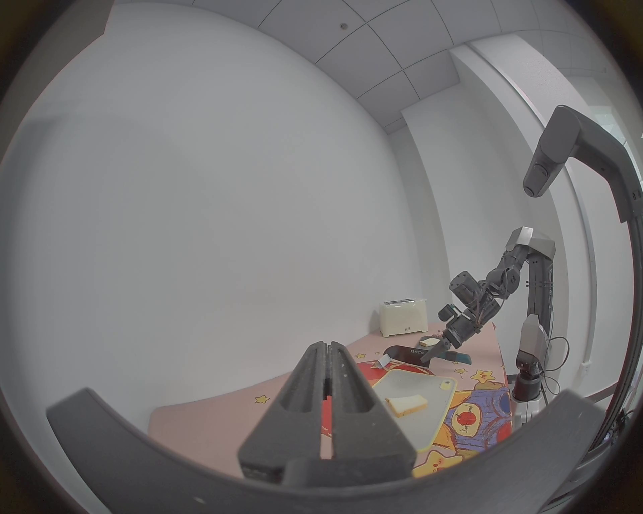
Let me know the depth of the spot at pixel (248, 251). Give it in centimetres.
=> Its depth is about 50.2 cm.
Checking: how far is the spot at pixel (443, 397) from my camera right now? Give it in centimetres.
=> Approximately 27.3 cm.
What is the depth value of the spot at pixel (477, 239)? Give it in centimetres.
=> The camera is 125.1 cm from the spot at pixel (477, 239).
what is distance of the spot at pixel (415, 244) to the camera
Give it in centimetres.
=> Somewhere near 171.9 cm.
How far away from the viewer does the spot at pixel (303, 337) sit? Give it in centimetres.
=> It's roughly 58.4 cm from the lens.
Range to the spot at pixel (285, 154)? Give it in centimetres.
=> It's roughly 66.9 cm from the lens.
